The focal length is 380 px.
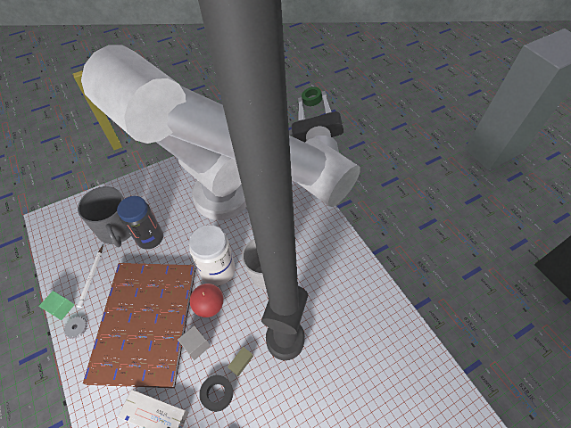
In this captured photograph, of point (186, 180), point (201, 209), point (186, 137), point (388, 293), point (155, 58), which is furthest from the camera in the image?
point (155, 58)

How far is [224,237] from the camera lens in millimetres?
709

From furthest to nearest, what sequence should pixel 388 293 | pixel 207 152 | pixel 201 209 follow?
pixel 201 209
pixel 388 293
pixel 207 152

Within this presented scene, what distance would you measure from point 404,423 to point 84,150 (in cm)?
213.1

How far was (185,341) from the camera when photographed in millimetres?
692

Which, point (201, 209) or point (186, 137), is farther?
point (201, 209)

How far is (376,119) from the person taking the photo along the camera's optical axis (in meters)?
2.284

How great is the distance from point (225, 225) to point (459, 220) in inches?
56.27

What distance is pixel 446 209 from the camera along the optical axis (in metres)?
1.934

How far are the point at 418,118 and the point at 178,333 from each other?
2.021 m

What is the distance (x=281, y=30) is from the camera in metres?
0.210

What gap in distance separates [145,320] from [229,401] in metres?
0.224

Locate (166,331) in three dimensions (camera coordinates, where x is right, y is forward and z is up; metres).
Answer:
(-0.228, 0.732, -0.224)

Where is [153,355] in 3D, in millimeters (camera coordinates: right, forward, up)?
(-245, 708, -261)

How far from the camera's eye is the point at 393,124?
2264 mm

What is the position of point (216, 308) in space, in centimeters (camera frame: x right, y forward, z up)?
(-13.2, 73.2, -18.1)

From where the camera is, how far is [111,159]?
2119 millimetres

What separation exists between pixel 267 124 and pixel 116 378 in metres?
0.634

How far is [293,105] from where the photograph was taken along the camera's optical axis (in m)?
2.353

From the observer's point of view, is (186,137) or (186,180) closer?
(186,137)

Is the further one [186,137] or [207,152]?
[207,152]

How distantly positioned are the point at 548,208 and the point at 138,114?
2086 mm

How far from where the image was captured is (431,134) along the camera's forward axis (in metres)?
2.220
